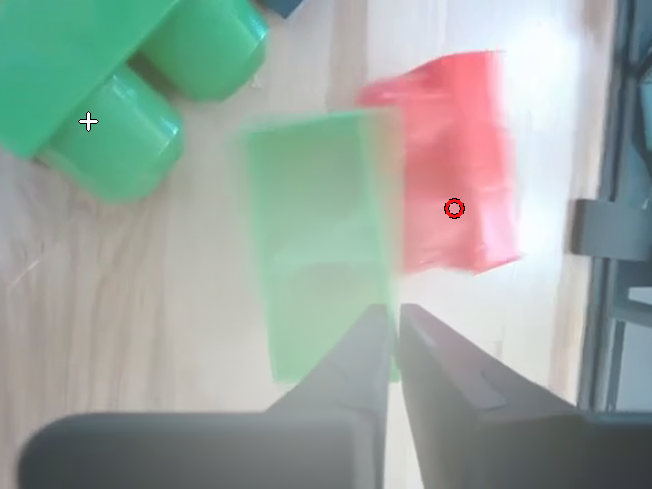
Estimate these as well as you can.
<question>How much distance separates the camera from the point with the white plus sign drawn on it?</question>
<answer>~8.7 centimeters.</answer>
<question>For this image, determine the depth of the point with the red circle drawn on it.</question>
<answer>~12.5 centimeters.</answer>
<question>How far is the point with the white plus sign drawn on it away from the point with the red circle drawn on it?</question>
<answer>~9.2 centimeters.</answer>
